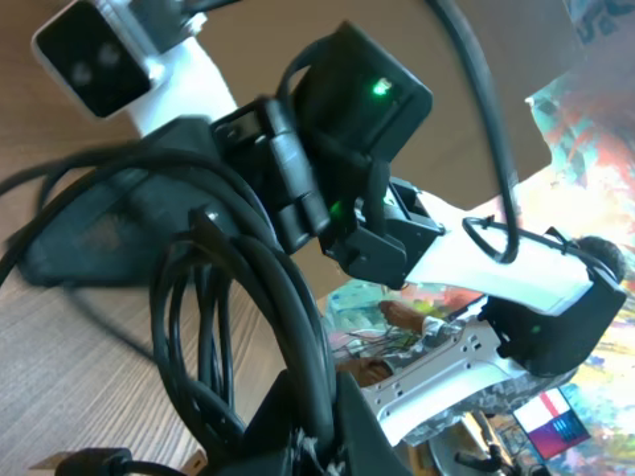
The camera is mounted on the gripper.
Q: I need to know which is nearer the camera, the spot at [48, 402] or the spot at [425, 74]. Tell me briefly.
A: Closer: the spot at [48, 402]
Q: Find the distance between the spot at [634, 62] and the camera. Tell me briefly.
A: Roughly 220.5 centimeters from the viewpoint.
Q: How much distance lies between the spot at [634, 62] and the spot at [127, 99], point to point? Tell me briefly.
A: 279.0 centimeters
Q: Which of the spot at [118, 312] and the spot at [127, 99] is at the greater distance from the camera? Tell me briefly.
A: The spot at [118, 312] is more distant.
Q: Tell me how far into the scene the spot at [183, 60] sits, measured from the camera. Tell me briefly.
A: Maybe 20.3 centimeters.
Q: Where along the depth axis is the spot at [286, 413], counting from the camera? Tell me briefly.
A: 7.1 centimeters, roughly.
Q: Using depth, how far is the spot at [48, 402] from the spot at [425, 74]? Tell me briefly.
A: About 83.5 centimeters, straight-line.
